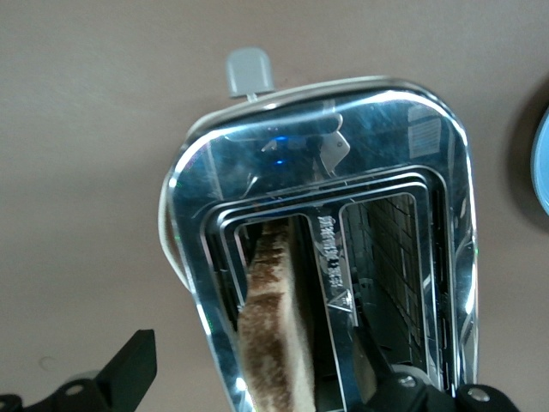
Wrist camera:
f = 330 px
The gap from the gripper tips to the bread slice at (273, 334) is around 2.5 cm.
